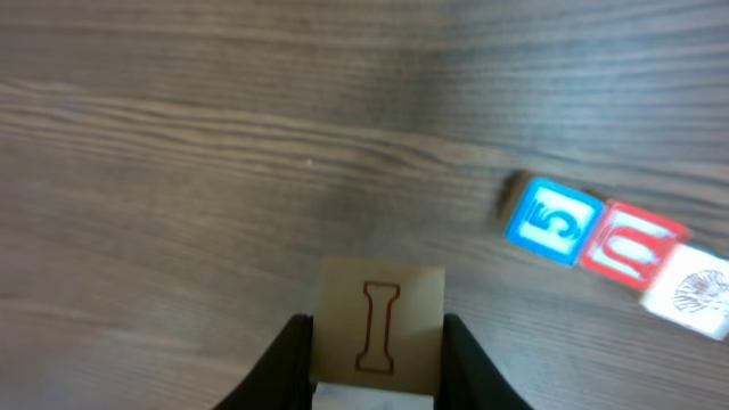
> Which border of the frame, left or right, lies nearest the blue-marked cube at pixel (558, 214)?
Right
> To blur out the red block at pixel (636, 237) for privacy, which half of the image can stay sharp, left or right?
Left
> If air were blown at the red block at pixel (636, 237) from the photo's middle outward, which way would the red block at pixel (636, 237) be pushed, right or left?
Right
